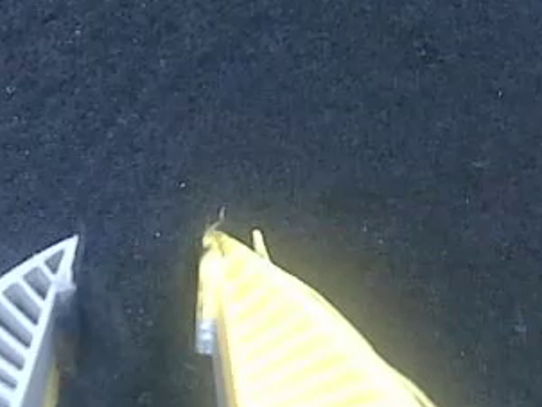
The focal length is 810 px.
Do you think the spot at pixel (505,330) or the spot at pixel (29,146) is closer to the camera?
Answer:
Looks like the spot at pixel (29,146).
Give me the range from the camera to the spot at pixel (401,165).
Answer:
Roughly 22.1 centimeters from the viewpoint.
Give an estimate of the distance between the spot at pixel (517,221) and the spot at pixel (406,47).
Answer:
Approximately 5.6 centimeters.
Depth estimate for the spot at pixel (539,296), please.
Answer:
It's about 22.2 centimeters away.
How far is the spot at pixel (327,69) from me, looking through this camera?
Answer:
Its depth is about 22.2 centimeters.
